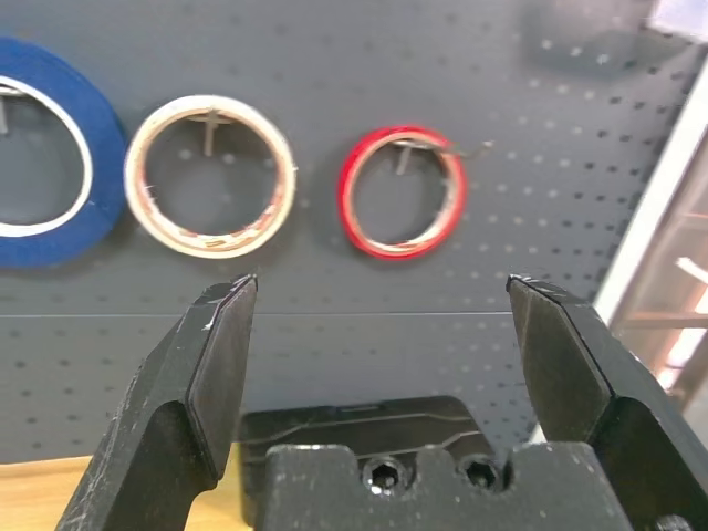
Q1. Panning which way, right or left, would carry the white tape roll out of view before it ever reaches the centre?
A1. Right.

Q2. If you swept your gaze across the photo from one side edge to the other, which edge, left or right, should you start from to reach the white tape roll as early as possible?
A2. Left.

